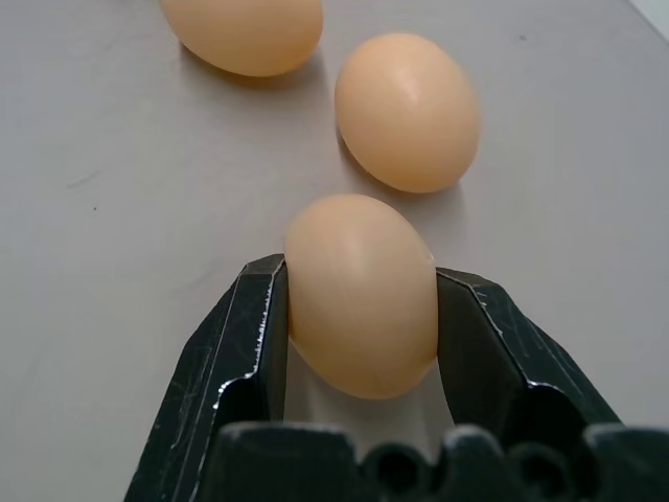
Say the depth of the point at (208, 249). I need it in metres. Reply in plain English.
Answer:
Relative to the camera, the point at (208, 249) sits at a depth of 0.108 m.
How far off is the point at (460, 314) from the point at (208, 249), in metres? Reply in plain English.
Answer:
The estimated distance from the point at (460, 314) to the point at (208, 249) is 0.065 m.
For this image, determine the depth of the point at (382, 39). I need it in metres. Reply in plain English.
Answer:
The image puts the point at (382, 39) at a depth of 0.113 m.
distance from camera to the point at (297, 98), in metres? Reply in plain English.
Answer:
The depth of the point at (297, 98) is 0.132 m.
